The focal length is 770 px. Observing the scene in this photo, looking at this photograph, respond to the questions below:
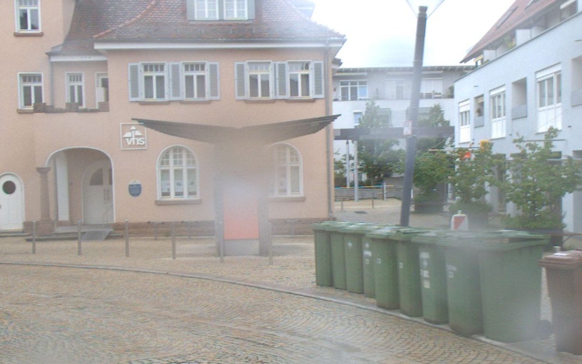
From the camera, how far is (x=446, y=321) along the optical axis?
9.12 m

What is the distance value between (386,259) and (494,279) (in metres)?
2.70

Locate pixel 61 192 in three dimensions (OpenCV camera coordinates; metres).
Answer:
(-9.50, 0.44, 32.68)

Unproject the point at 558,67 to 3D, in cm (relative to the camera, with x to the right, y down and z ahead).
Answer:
(1029, -418, 2937)

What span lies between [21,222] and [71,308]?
21069 millimetres

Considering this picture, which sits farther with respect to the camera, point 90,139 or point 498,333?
point 90,139

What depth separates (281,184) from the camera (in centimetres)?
3059

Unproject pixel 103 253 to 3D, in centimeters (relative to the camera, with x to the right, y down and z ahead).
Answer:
(-555, 202, 2326)

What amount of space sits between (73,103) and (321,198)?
1143 cm

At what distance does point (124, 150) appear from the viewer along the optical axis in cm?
3001

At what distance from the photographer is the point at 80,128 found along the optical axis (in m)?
29.9

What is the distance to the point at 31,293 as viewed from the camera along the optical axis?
15.3m

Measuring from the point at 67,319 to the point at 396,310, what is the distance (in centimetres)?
508

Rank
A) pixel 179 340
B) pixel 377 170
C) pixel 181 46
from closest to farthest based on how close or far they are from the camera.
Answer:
pixel 179 340
pixel 181 46
pixel 377 170

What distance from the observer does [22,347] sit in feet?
31.1

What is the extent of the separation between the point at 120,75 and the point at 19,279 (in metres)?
13.6

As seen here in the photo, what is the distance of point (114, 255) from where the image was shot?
22268 mm

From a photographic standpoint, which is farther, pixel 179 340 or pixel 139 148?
pixel 139 148

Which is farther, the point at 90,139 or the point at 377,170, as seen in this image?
the point at 377,170

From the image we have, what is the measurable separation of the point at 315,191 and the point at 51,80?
12.0m

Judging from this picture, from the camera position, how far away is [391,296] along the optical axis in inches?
412

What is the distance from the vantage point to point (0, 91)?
32.7 metres

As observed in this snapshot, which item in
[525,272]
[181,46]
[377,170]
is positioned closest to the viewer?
[525,272]
